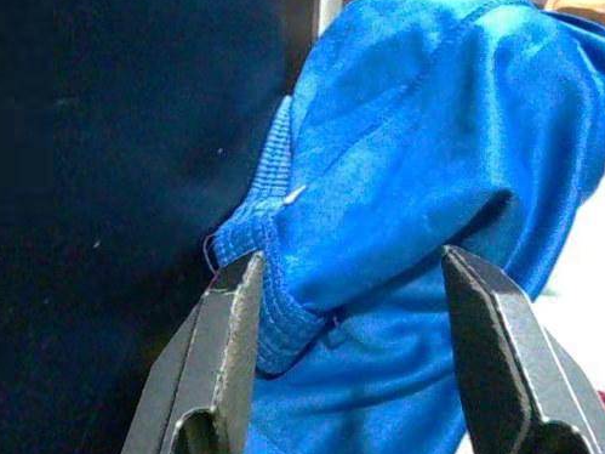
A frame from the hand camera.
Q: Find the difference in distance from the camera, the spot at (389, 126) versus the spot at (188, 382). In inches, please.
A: Around 5.8 inches.
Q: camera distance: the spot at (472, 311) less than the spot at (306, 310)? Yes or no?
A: Yes.
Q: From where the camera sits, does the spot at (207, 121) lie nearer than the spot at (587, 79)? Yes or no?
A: No.
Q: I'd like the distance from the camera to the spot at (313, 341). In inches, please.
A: Around 7.8 inches.
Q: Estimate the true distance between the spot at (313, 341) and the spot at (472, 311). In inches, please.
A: Around 4.6 inches.
